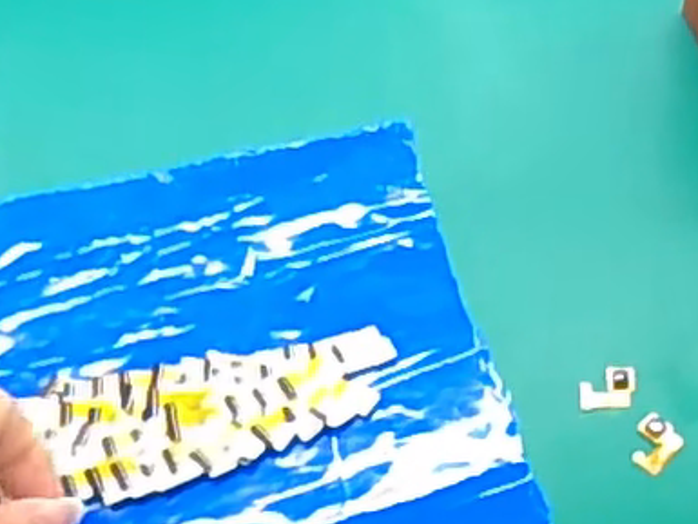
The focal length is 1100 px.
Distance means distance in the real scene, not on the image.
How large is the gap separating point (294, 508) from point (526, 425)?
7.5 cm

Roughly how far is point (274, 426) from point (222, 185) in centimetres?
10.6

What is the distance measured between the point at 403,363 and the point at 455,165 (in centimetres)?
8.9

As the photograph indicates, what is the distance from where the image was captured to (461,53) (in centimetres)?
45.5

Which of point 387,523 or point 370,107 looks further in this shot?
point 370,107

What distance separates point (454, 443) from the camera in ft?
1.134

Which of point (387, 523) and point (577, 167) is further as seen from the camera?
point (577, 167)

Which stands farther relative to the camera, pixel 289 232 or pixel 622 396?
pixel 289 232

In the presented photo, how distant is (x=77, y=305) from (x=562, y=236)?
16.5cm

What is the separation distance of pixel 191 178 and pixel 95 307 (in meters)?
0.061

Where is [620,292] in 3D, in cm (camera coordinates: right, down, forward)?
(9.4, 1.1, 37.5)

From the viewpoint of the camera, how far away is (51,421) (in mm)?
366

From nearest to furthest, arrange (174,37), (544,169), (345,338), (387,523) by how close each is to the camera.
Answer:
1. (387,523)
2. (345,338)
3. (544,169)
4. (174,37)

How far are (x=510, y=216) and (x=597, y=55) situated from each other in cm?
9.8

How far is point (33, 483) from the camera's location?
32.8 centimetres

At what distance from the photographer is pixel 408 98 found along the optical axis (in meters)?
0.439

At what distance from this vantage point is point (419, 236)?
0.399 m

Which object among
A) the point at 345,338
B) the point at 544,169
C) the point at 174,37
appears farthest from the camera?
the point at 174,37

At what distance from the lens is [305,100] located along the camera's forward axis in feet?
1.454

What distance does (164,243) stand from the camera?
409 mm

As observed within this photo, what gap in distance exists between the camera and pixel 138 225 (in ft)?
1.365

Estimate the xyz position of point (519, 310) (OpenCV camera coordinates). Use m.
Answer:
(0.058, 0.017, 0.373)

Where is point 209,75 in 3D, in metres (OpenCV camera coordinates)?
(-0.051, -0.072, 0.457)
